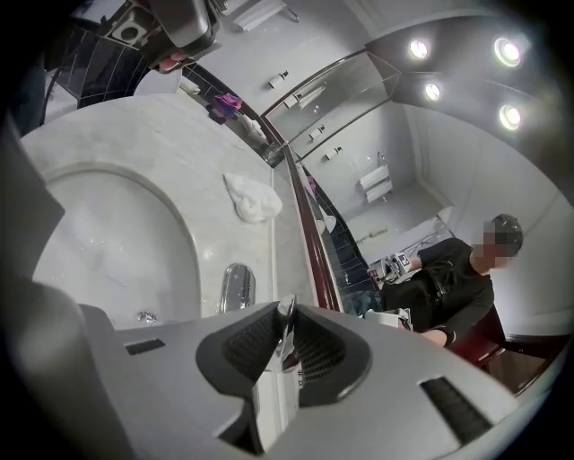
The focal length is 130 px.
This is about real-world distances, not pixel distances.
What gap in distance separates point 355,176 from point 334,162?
311mm

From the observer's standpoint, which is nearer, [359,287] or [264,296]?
[264,296]

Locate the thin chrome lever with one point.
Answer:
(285, 314)

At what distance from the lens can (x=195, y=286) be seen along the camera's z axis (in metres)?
0.16

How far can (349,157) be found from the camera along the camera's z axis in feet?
3.86

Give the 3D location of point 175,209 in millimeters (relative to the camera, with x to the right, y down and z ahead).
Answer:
(-190, -38, 188)

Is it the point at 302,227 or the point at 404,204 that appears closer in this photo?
the point at 302,227

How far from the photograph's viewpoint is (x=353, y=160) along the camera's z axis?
1.20 metres

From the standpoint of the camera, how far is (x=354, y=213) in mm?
1713

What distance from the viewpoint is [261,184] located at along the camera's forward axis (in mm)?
426

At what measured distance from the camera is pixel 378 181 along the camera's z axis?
1.30 m

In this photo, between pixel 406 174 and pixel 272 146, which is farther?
pixel 406 174

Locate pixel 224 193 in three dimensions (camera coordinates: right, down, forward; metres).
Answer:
(-0.157, -0.095, 0.309)

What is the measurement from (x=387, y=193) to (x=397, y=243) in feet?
2.07

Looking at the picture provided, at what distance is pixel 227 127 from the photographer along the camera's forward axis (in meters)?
0.52

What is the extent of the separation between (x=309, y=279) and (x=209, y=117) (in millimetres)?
722

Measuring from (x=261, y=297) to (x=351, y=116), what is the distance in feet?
4.74

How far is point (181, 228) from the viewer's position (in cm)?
18.5
